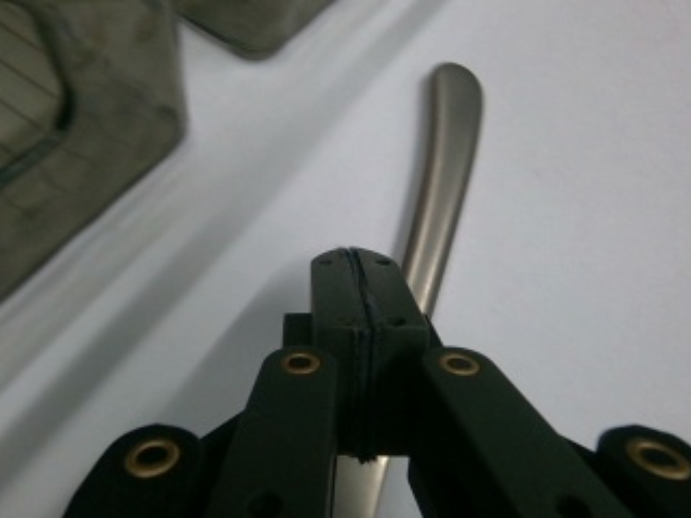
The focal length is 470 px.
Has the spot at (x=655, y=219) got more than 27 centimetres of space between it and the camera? nope
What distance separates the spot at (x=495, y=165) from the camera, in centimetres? Looks like 14.8 centimetres.
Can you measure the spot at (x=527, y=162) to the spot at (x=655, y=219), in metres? ~0.042 metres
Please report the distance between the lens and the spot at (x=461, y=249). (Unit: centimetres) Roughly 13.2 centimetres from the viewpoint.
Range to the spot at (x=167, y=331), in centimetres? It's about 10.6 centimetres away.
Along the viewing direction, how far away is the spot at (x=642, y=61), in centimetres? It's roughly 18.6 centimetres from the lens.
